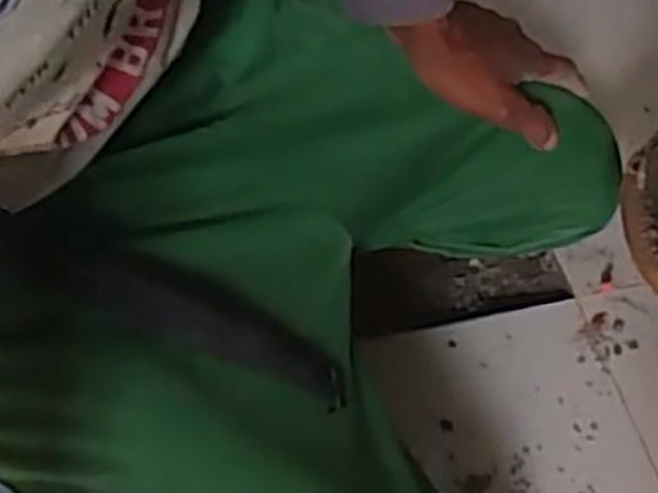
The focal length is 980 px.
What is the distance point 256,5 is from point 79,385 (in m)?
0.298

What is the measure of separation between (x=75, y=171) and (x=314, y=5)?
242mm

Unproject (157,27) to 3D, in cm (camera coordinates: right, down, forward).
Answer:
(-8.4, -10.8, 48.2)

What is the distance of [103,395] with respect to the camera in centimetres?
47.3

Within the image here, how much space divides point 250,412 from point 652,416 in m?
0.337

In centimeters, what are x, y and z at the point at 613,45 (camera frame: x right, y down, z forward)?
(30.9, -21.8, 102.7)

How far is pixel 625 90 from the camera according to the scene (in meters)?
0.966

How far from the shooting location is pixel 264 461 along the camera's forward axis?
0.480 m

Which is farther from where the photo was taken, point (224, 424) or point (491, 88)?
point (491, 88)

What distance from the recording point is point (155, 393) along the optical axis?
0.480 meters

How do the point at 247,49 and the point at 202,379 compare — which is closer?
the point at 202,379

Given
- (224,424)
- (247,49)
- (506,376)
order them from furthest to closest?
(506,376) > (247,49) > (224,424)

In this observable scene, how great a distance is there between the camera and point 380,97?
692 mm

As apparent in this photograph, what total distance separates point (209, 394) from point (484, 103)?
29.7 cm

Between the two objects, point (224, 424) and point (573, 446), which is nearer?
point (224, 424)

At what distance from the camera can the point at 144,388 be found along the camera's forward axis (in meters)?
0.480

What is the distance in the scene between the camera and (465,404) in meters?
0.718

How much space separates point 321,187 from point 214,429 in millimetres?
216

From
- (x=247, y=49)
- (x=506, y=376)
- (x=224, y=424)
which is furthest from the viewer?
(x=506, y=376)

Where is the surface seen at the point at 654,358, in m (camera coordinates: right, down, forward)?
(0.245, 0.084, 0.728)

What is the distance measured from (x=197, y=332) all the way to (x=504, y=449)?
271mm

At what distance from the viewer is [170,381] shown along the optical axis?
48.9 cm

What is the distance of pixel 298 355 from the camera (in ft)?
1.796
